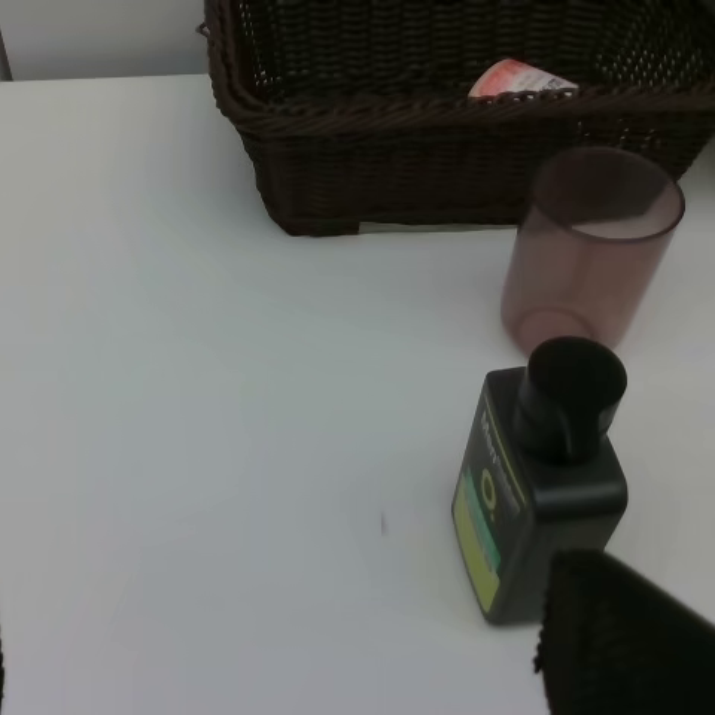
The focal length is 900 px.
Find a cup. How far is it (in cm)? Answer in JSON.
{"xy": [607, 209], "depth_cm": 44.8}
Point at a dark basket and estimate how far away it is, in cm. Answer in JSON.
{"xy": [405, 163], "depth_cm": 49.4}
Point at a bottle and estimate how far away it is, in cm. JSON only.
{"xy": [541, 492], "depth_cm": 31.4}
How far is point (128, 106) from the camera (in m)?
0.640
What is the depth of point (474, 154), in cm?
49.1
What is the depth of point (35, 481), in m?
0.439
